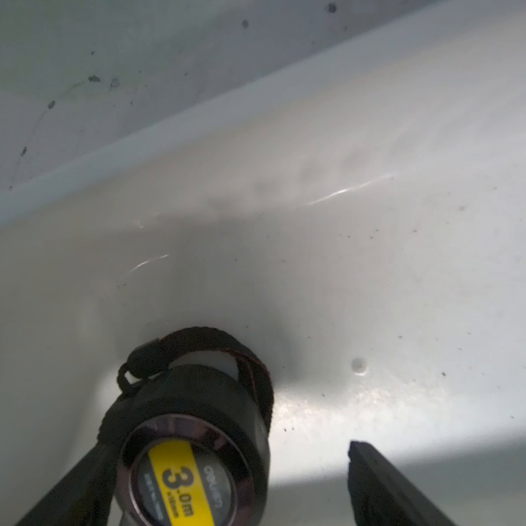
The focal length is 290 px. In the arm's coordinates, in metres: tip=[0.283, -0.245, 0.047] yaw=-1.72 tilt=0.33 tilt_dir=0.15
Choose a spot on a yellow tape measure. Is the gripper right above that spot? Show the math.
Yellow tape measure: at (174, 466)
Going straight down, the gripper lands at: (230, 449)
Offset right in the image ~ -0.017 m
Offset up in the image ~ -0.006 m
Image right, in the arm's axes = (cos(yaw), sin(yaw)) = (cos(-1.72), sin(-1.72)) = (-0.149, -0.989)
Image up, in the arm's axes = (-sin(yaw), cos(yaw)) = (0.989, -0.149)
Move = offset right * image right + offset up * image up = -0.017 * (-0.149, -0.989) + (-0.006) * (0.989, -0.149) = (-0.003, 0.018) m
Goal = tip + move = (0.283, -0.245) + (-0.003, 0.018) = (0.280, -0.227) m
Distance to move = sqrt((-0.003)**2 + 0.018**2) = 0.018 m
Lined up (within 0.02 m)? 0.018 < 0.02, so yes
